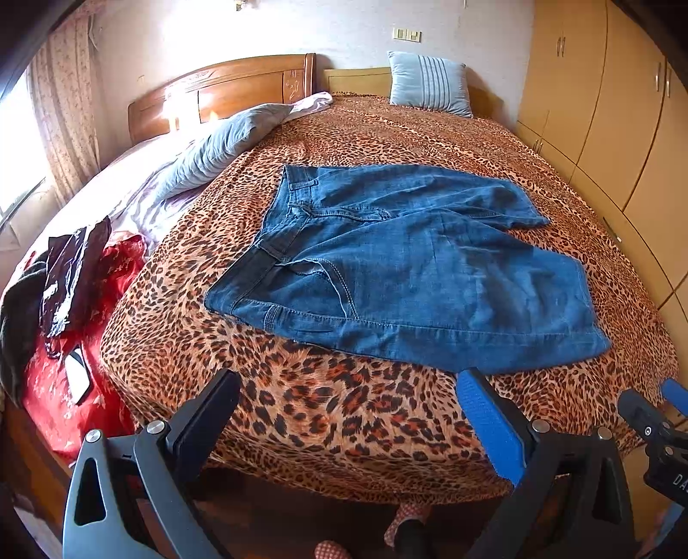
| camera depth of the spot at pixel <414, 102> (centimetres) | 123 |
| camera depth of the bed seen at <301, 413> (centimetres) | 24 |
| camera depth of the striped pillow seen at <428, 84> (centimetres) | 116 |
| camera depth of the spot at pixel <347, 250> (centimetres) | 35 |
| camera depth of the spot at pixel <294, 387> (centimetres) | 26 |
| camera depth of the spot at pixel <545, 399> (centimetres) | 24 |
